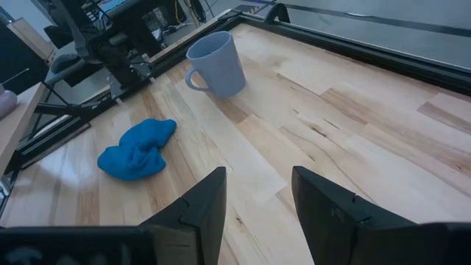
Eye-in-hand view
- Tell me if the grey-blue mug seen at <223, 59> would slide into a 6 centimeters opening without touching the sides. Yes or no?
- No
